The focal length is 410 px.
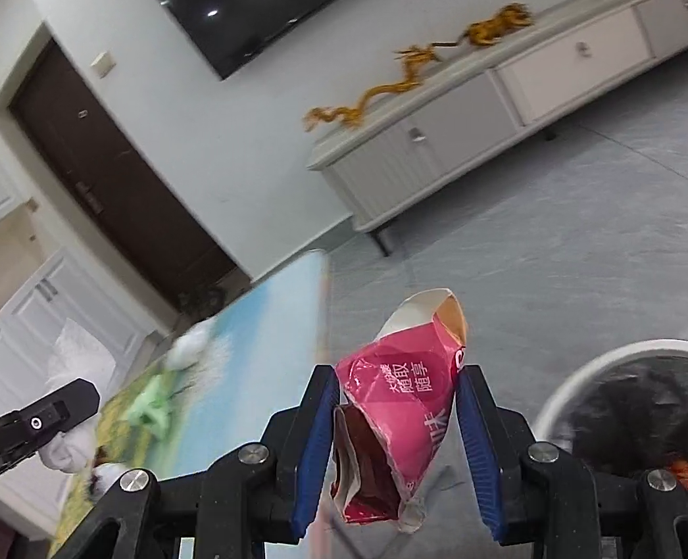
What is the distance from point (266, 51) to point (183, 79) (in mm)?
337

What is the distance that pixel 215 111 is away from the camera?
1.393 meters

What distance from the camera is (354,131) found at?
1200mm

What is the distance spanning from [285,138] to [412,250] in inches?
25.34

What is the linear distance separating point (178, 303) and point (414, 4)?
7.498 feet

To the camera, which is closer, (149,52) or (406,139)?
(406,139)

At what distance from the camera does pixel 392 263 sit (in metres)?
1.320

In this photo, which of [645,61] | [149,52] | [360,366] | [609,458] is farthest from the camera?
[149,52]

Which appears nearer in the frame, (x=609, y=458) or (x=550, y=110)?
(x=609, y=458)

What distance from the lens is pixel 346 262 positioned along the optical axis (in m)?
1.534

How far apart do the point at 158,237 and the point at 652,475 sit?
8.680 feet

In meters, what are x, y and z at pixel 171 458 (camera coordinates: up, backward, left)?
(-0.184, -0.368, 0.186)

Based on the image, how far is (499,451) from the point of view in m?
0.071

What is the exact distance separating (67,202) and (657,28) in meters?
3.137

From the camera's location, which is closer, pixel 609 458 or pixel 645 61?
pixel 609 458

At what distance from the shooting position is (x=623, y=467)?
35.3 centimetres

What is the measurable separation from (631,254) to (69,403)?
93.4 cm

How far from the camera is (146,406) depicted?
408 mm

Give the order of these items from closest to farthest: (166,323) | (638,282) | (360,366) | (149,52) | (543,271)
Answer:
1. (360,366)
2. (638,282)
3. (543,271)
4. (149,52)
5. (166,323)

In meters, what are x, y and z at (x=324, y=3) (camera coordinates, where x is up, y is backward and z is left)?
(0.916, -1.126, 0.094)

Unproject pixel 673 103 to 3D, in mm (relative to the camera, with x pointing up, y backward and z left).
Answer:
(600, -920, -1076)

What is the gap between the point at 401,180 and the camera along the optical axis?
122.9 centimetres

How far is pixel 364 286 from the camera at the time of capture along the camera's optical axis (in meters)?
1.322
